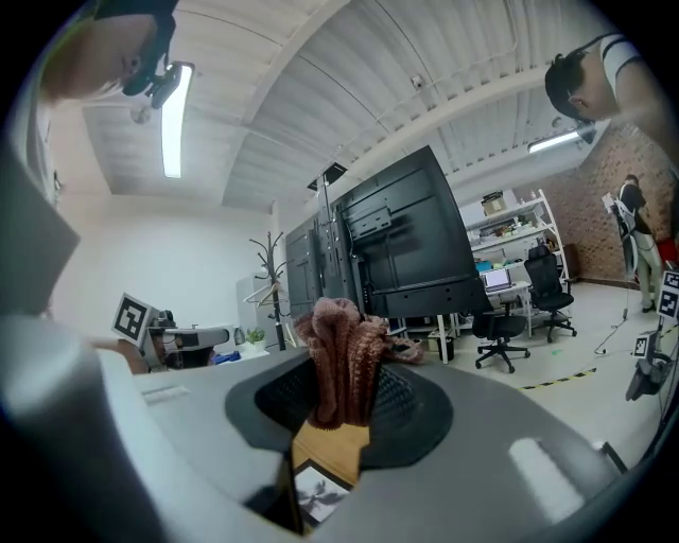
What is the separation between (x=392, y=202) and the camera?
648 mm

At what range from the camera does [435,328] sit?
103.05 inches

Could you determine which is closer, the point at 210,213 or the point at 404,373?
the point at 404,373

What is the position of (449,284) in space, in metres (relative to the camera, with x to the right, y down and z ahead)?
(0.362, 0.050, 0.488)

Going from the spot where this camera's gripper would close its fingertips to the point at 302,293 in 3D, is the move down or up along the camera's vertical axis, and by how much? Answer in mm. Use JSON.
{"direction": "down", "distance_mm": 104}

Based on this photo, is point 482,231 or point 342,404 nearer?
point 342,404

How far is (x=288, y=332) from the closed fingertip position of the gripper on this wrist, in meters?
1.279

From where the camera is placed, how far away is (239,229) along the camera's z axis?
7.166ft

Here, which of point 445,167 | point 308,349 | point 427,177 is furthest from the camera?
point 445,167

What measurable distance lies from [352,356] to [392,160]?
103.44 inches

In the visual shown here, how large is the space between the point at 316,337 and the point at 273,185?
8.839ft

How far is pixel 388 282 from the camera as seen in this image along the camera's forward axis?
654mm

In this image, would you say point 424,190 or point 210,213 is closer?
point 424,190

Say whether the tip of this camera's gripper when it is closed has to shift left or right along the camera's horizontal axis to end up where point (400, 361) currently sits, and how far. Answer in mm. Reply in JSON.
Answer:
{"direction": "right", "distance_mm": 38}

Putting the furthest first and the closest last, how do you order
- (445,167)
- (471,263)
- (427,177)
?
1. (445,167)
2. (427,177)
3. (471,263)

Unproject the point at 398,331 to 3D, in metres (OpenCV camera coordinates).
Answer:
(0.542, 0.598, 1.467)

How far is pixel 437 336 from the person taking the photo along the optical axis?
2.001m

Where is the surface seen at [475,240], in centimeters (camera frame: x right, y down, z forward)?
(241.7, -54.4, 241.1)

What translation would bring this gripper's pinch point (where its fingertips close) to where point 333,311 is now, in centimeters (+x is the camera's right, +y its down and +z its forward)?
(0.2, -2.9, -1.6)

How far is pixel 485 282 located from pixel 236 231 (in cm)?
385.6

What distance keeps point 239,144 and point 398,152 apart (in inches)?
76.58

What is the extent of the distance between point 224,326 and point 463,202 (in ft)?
12.651

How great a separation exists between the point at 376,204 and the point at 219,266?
2206mm

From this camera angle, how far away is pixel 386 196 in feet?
2.189

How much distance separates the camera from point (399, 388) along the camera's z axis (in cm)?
6.3

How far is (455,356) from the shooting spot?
66.72 inches

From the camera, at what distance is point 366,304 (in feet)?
2.301
